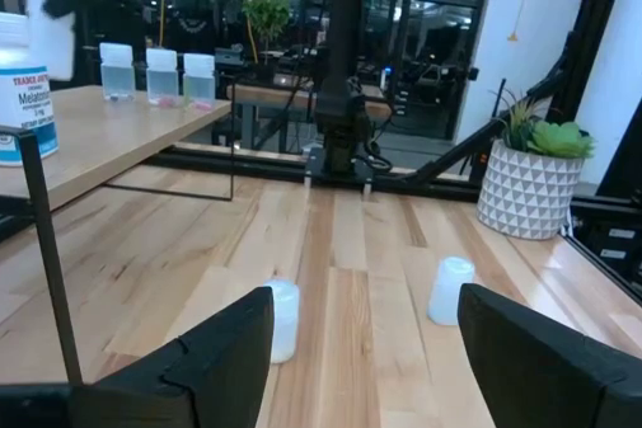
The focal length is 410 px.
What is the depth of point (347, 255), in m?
0.51
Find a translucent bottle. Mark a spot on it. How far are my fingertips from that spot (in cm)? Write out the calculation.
Where the fingertips would meet: at (366, 304), depth ≈ 11.0 cm
Translucent bottle: at (116, 52), depth ≈ 47.1 cm
Ahead = object depth - fingertip depth = 47.1 - 11.0 = 36.1 cm
Right of the fingertips ≈ -25.5 cm
Down from the fingertips ≈ -22.7 cm
Total distance = sqrt(ahead^2 + right^2 + down^2) = sqrt(36.1^2 + (-25.5)^2 + (-22.7)^2) = 49.7 cm
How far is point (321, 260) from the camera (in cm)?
48.8
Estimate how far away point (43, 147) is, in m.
0.26
